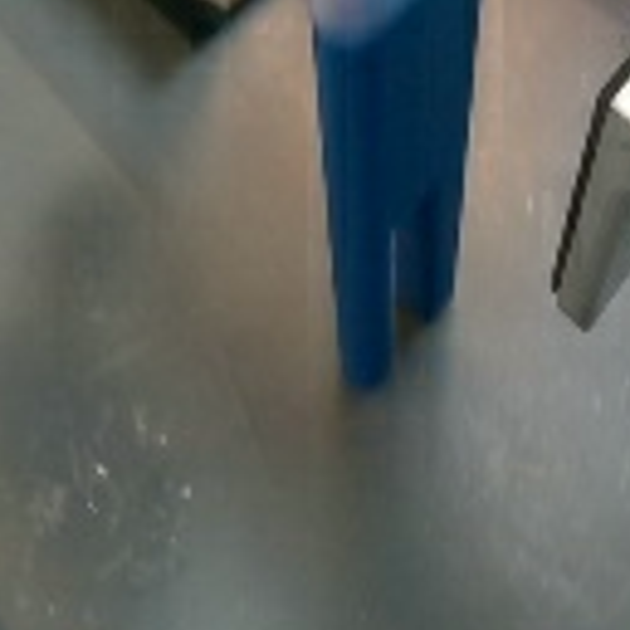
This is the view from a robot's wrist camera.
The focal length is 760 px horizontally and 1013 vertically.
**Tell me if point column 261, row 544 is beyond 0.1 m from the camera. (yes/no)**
Yes.

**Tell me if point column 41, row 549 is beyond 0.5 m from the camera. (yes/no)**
No.

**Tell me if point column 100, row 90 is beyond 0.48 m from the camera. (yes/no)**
No.

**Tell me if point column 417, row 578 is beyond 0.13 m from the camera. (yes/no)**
Yes.

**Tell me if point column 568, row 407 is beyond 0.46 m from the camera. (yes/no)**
No.

